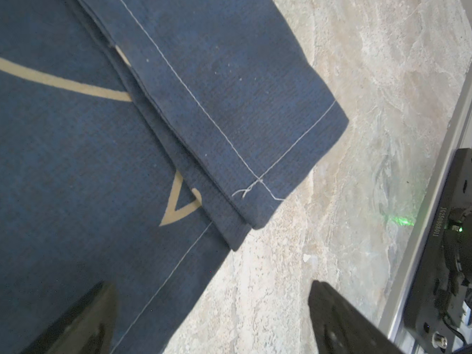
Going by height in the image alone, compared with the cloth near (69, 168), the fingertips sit lower.
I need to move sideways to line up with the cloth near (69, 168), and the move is 0.061 metres left.
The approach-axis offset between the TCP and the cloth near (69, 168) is 0.020 metres.
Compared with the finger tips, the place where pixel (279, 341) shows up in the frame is lower.
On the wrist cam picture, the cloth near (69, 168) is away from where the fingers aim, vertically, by 0.037 metres up.
